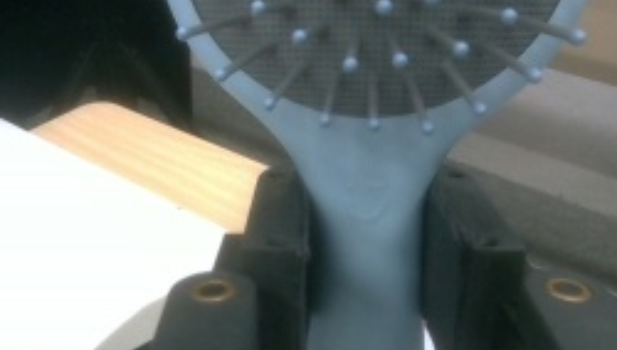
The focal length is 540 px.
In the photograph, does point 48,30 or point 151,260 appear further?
point 48,30

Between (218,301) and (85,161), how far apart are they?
38.0cm

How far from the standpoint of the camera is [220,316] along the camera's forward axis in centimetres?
6.6

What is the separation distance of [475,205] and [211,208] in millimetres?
320

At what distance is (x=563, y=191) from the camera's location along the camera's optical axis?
1565 millimetres

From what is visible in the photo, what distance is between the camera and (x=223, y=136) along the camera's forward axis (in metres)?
1.784

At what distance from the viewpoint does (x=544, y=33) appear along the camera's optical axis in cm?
7.5

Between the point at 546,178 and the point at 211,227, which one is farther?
the point at 546,178

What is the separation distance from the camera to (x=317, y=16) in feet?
0.267

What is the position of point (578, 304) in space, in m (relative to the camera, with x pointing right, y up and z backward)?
(0.034, -0.016, -0.068)

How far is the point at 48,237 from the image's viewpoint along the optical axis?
343 millimetres

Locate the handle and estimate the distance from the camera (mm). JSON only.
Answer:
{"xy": [364, 279], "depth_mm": 91}

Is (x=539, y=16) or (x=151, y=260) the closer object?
(x=539, y=16)

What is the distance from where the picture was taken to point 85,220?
358 millimetres

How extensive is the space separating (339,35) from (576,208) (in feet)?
5.283

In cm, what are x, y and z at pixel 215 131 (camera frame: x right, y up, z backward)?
(-30.9, 14.5, -180.0)

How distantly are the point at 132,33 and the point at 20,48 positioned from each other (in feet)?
1.095

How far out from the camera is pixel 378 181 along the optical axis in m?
0.088
